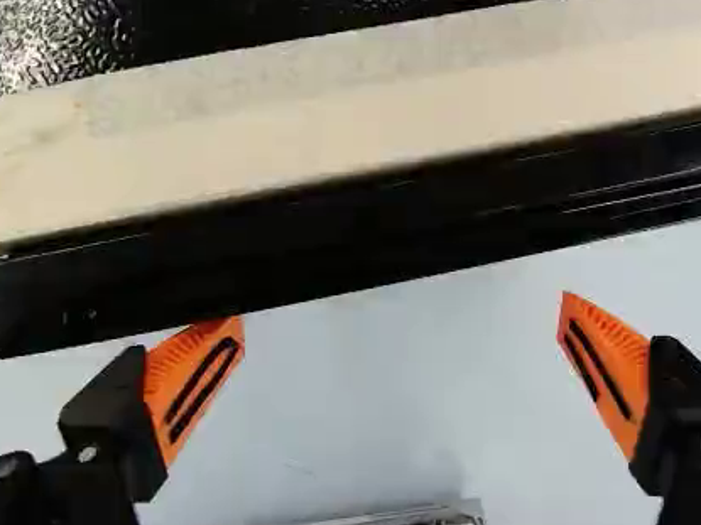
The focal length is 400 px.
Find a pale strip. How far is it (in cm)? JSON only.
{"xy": [174, 135], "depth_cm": 13.9}
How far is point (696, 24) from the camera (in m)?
0.149
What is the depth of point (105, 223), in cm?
13.8
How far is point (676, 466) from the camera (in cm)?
10.1
